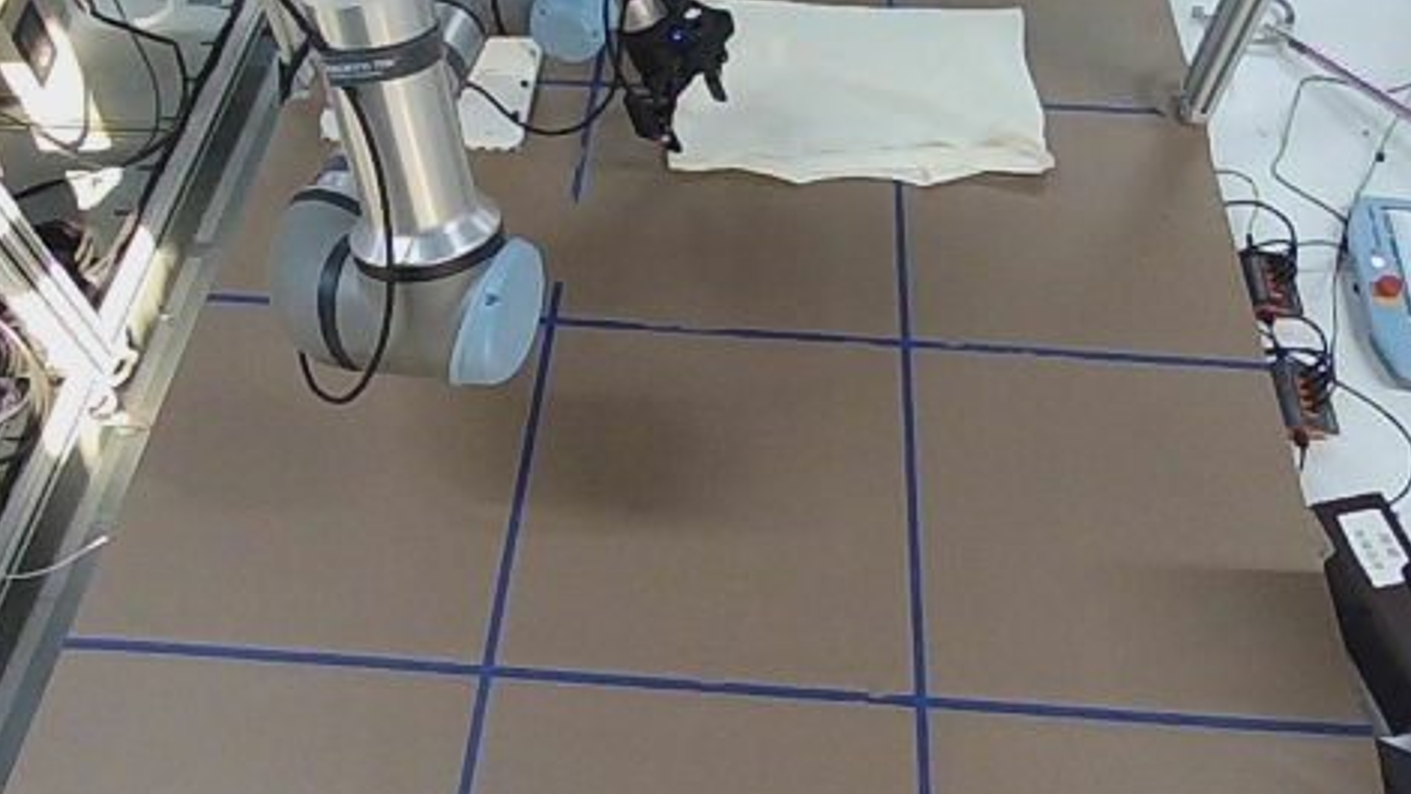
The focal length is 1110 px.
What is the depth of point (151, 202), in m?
2.305
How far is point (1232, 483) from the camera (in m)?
1.132
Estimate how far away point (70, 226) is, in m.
2.247
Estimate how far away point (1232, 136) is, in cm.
157.4
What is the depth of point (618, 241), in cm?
131.8
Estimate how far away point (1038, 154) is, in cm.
138.8
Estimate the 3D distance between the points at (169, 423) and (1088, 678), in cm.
95.9
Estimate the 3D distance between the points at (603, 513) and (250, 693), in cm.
36.2
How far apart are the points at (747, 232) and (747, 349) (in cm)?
17.2
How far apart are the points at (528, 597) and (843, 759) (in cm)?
32.7
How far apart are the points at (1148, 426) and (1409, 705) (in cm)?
34.8
